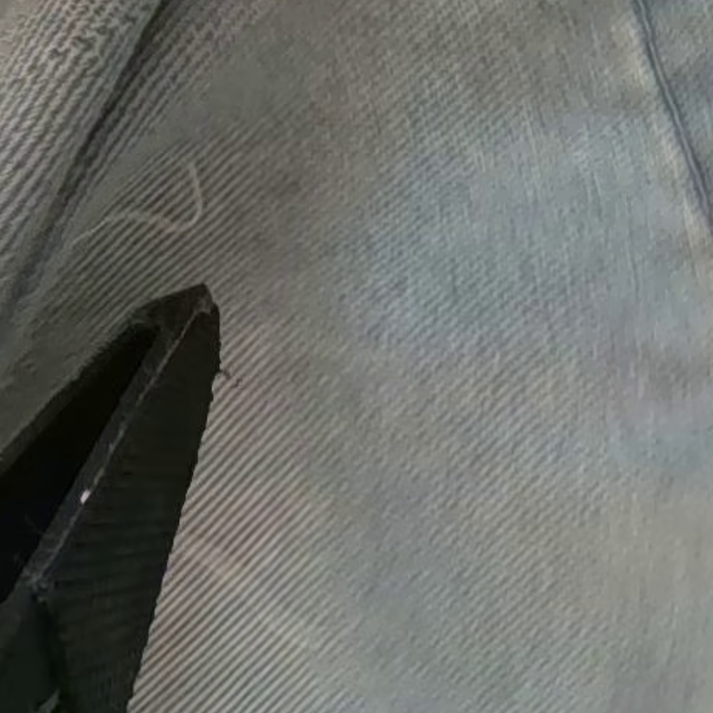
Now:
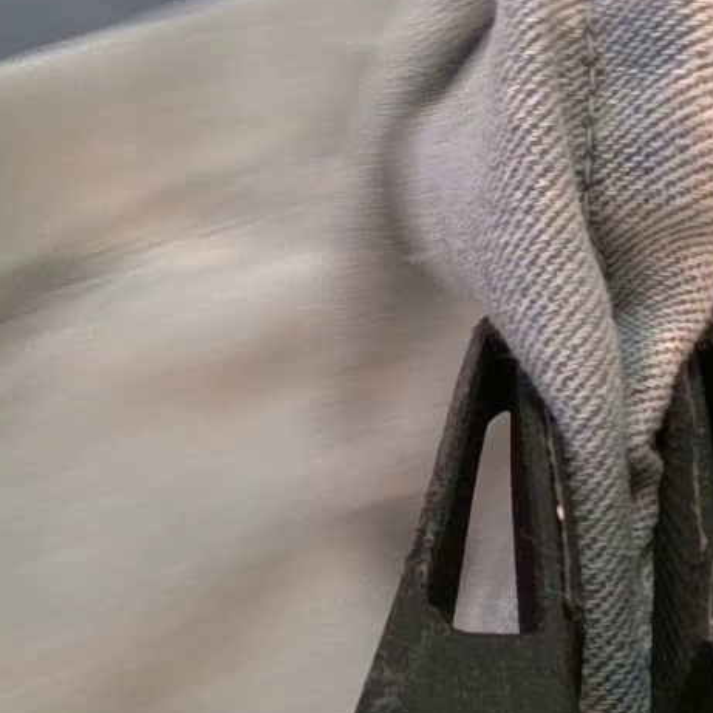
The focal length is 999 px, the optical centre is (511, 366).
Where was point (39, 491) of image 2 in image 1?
out of view
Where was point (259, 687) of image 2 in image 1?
out of view
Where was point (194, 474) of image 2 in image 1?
out of view
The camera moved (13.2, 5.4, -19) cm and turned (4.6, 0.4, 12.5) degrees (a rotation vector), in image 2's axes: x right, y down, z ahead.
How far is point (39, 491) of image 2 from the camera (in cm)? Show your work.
Same point in image 1: out of view, so can't triangulate
Depth by eye ≈ 27.3 cm
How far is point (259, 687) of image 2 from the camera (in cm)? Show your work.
Same point in image 1: out of view, so can't triangulate
Depth by eye ≈ 25.6 cm
